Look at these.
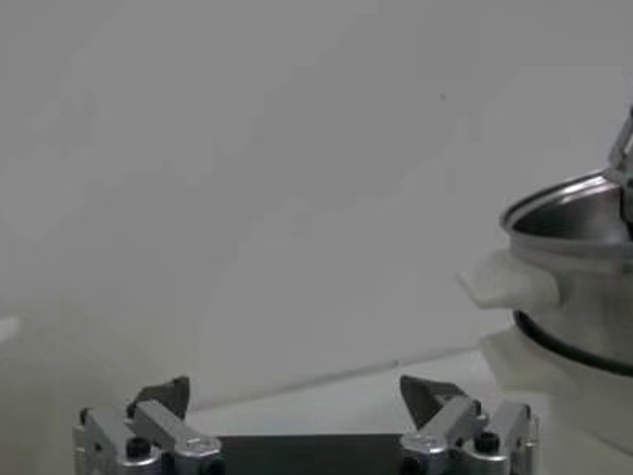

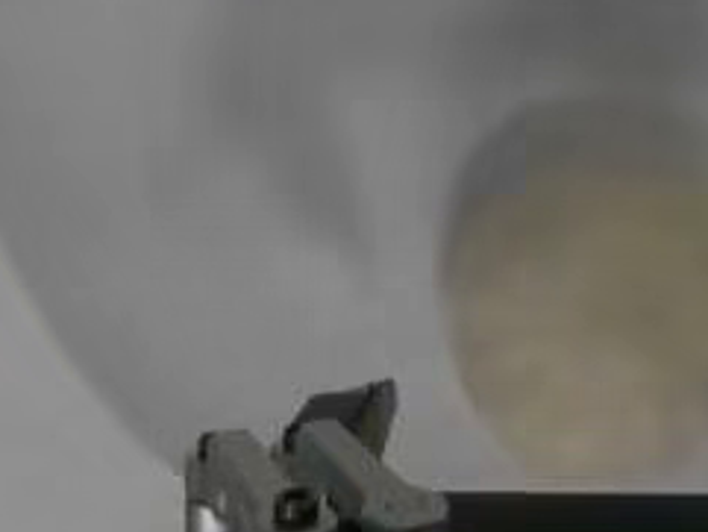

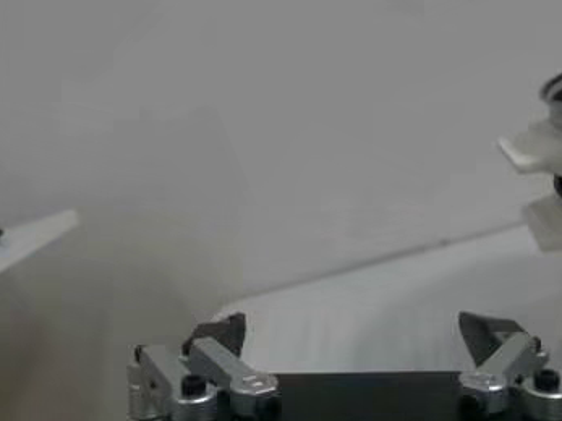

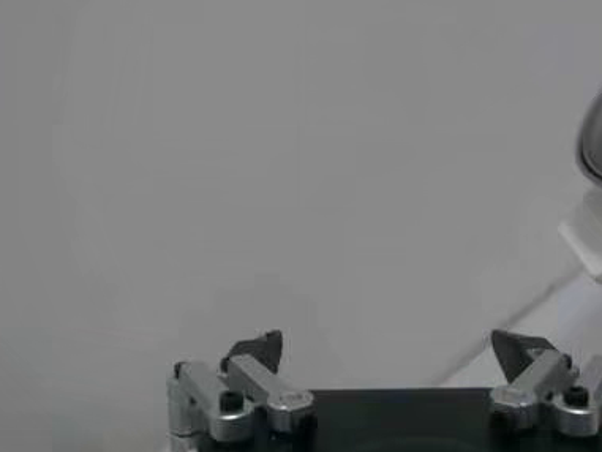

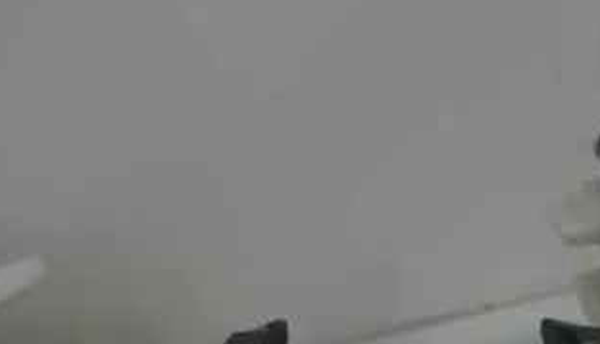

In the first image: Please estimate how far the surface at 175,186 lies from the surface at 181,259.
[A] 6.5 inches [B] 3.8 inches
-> [B]
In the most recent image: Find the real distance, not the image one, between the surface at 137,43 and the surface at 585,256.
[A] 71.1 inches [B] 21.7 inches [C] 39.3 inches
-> [B]
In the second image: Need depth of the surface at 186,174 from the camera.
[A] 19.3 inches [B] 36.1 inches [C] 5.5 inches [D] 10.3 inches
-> [D]
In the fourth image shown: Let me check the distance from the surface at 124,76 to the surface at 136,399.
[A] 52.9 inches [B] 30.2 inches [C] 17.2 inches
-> [C]
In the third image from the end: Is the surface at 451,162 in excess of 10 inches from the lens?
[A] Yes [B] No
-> [A]
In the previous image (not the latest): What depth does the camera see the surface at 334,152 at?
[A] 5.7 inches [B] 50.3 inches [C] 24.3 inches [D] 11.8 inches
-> [C]
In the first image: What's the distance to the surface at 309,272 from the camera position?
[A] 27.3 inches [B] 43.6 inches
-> [A]
